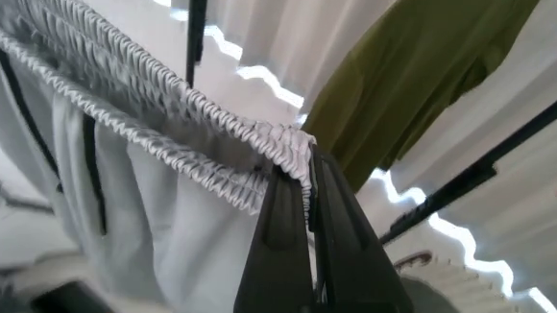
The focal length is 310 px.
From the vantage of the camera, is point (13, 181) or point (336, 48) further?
point (336, 48)

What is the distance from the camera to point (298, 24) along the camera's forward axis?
1.37 m

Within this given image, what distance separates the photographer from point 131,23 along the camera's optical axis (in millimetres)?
1586

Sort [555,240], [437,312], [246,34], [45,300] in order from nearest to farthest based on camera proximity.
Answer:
[45,300] → [437,312] → [555,240] → [246,34]

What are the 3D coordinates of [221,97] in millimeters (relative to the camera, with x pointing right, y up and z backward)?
(-271, 280, -1475)

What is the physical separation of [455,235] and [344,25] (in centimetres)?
104.1

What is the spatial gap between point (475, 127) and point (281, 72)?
893mm

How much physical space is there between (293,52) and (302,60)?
5.8 cm

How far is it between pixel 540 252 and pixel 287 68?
132.4 centimetres

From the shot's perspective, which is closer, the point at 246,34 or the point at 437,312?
the point at 437,312

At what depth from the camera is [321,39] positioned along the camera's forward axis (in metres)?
1.34

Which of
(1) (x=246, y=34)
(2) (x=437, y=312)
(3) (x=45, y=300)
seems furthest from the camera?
(1) (x=246, y=34)

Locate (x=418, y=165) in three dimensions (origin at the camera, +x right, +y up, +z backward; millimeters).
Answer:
(599, -39, -1329)

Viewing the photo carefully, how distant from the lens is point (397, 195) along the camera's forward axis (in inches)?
56.08

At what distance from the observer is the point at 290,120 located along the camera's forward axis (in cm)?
151.1

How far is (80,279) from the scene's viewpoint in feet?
2.24

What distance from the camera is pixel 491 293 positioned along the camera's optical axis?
75.9cm

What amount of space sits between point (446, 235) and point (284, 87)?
3.404ft

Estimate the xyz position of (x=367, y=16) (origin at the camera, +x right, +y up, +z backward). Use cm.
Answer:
(33.1, 52.1, -116.1)

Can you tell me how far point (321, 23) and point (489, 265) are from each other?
1280mm

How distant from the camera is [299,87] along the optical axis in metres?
1.56

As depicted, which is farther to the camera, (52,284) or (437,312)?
(437,312)

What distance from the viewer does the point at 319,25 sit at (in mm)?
1306
